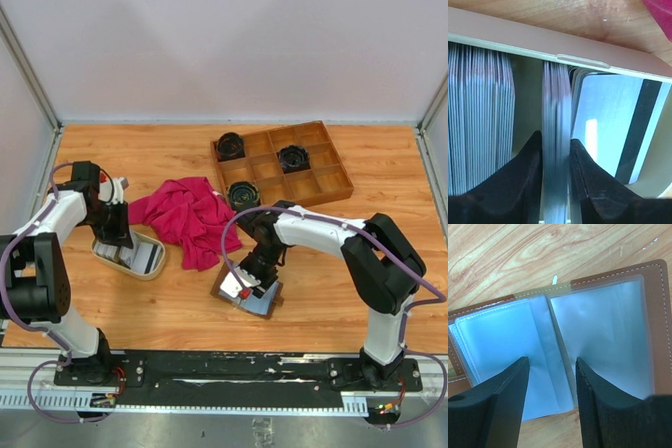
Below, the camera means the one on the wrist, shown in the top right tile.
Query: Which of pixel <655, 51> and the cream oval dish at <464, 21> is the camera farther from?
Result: Pixel <655, 51>.
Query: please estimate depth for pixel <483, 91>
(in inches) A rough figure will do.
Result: 4 in.
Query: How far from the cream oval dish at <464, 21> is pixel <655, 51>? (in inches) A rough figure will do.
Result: 5 in.
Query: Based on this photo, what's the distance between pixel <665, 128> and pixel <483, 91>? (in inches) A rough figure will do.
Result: 5 in.
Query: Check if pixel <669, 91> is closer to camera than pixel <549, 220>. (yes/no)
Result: No.
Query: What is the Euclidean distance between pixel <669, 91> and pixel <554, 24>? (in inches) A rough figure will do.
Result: 3 in.
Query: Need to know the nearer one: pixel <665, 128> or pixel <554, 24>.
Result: Pixel <554, 24>.
